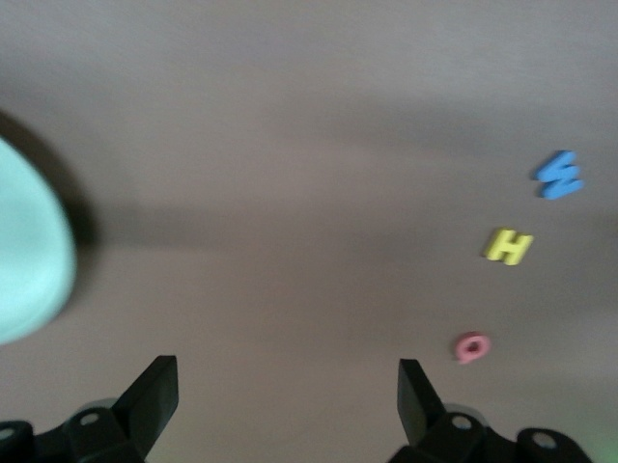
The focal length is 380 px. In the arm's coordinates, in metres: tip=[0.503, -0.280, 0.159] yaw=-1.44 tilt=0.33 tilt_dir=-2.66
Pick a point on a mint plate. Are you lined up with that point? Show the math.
Mint plate: pixel (29, 251)
Going straight down, the gripper lands at: (275, 233)
Offset right in the image ~ -0.192 m
Offset up in the image ~ 0.001 m
Image right, in the arm's axes = (cos(yaw), sin(yaw)) = (cos(-1.44), sin(-1.44)) = (0.130, -0.991)
Image up, in the arm's axes = (-sin(yaw), cos(yaw)) = (0.991, 0.130)
Move = offset right * image right + offset up * image up = -0.192 * (0.130, -0.991) + 0.001 * (0.991, 0.130) = (-0.024, 0.190) m
New position = tip + move = (0.503, -0.280) + (-0.024, 0.190) = (0.479, -0.090) m
Length of the move = sqrt((-0.024)**2 + 0.190**2) = 0.192 m
Lined up (within 0.02 m)? 0.192 >= 0.02, so no
